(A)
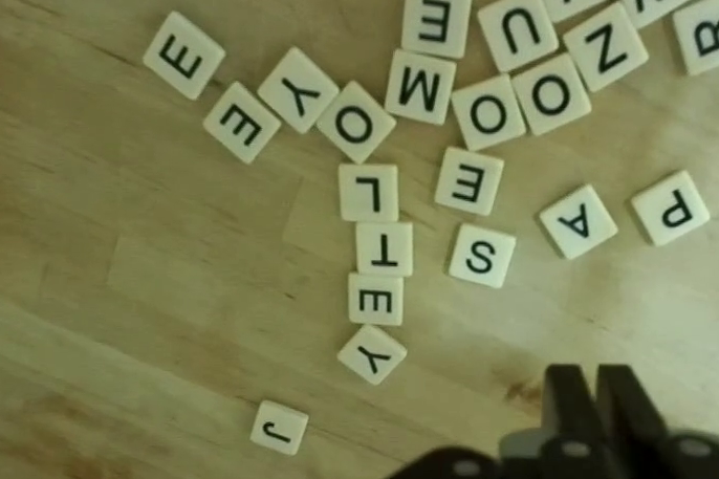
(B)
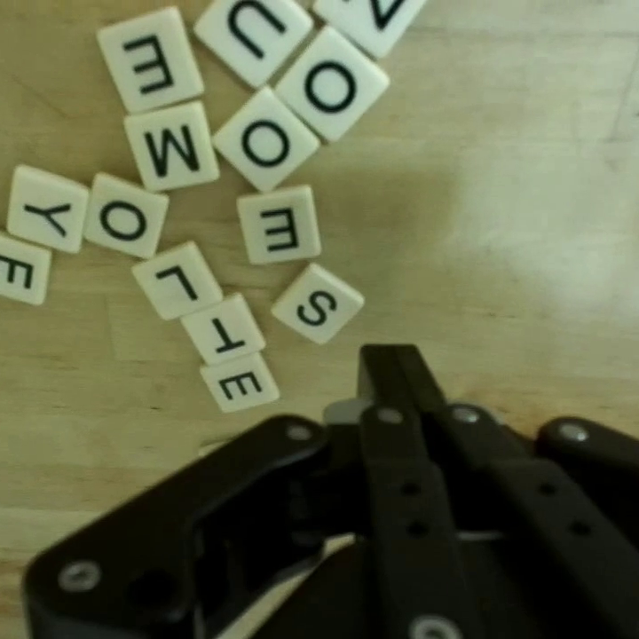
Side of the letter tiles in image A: right.
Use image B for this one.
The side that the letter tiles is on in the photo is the left.
